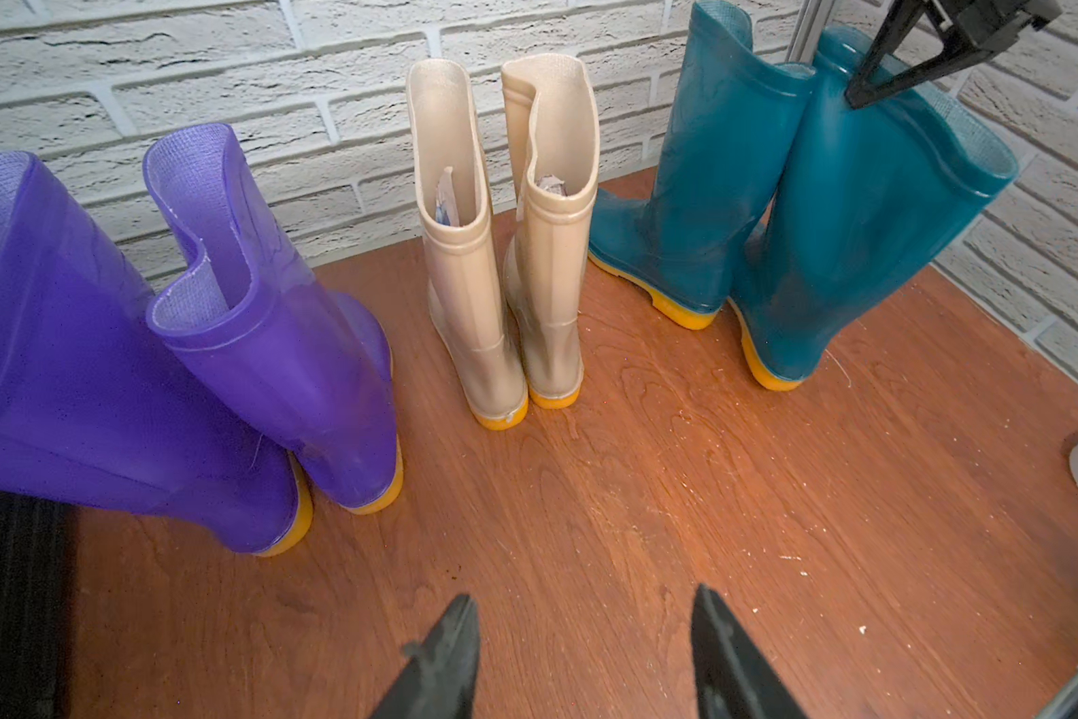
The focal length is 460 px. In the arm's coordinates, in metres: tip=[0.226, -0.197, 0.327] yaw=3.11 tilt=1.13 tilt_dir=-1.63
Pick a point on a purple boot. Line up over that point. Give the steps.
Purple boot: at (283, 345)
Where the gripper would land: (565, 691)
Gap right in the image ≈ -0.145 m
Gap up in the image ≈ 0.118 m
Image right, in the arm's axes = (cos(yaw), sin(yaw)) = (cos(3.11), sin(3.11)) = (-1.000, 0.032)
Image up, in the arm's axes = (-sin(yaw), cos(yaw)) = (-0.032, -1.000)
Move = gap right * image right + gap up * image up = -0.145 * (-1.000, 0.032) + 0.118 * (-0.032, -1.000) = (0.141, -0.123) m
Target = tip + move = (0.226, -0.197) + (0.141, -0.123) = (0.367, -0.320) m
Length of the move = sqrt(0.141^2 + (-0.123)^2) = 0.187 m
Lined up already (within 0.02 m)? 0.187 >= 0.02, so no
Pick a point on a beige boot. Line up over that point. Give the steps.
Beige boot: at (464, 296)
Where the gripper would land: (565, 691)
Gap right in the image ≈ -0.071 m
Gap up in the image ≈ 0.178 m
Image right, in the arm's axes = (cos(yaw), sin(yaw)) = (cos(3.11), sin(3.11)) = (-1.000, 0.032)
Image up, in the arm's axes = (-sin(yaw), cos(yaw)) = (-0.032, -1.000)
Move = gap right * image right + gap up * image up = -0.071 * (-1.000, 0.032) + 0.178 * (-0.032, -1.000) = (0.065, -0.180) m
Target = tip + move = (0.226, -0.197) + (0.065, -0.180) = (0.291, -0.377) m
Length of the move = sqrt(0.065^2 + (-0.180)^2) = 0.191 m
Lined up already (within 0.02 m)? 0.191 >= 0.02, so no
